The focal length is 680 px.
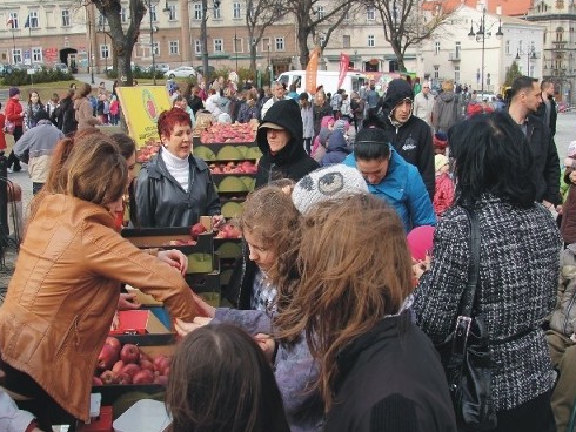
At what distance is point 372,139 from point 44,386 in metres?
2.67

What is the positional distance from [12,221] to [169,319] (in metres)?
5.28

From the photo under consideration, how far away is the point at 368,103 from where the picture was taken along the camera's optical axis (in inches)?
942

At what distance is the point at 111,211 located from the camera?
2.88 meters

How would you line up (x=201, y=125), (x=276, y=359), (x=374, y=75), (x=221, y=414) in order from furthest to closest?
(x=374, y=75), (x=201, y=125), (x=276, y=359), (x=221, y=414)

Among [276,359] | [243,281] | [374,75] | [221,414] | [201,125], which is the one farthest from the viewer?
[374,75]

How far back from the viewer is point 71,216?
249cm

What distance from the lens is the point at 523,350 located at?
105 inches

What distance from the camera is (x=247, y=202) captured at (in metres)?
2.96

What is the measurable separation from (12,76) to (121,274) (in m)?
45.0

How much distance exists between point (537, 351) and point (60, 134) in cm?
875

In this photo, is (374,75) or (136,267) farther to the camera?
(374,75)

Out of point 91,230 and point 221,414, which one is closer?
point 221,414

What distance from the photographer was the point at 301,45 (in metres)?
42.5

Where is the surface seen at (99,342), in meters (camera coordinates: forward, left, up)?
(2.65, 0.74, -0.49)

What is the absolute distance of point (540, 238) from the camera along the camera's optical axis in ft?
8.58

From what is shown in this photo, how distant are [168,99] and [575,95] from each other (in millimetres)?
65647

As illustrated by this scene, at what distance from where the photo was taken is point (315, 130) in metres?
18.2

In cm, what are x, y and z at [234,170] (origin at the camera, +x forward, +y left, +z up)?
(723, 57, 48)

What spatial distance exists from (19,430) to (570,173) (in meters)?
5.52

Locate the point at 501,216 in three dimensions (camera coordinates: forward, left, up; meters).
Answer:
(2.58, -0.80, 0.00)

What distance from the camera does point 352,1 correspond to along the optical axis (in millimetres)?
43172

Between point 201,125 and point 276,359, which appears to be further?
point 201,125
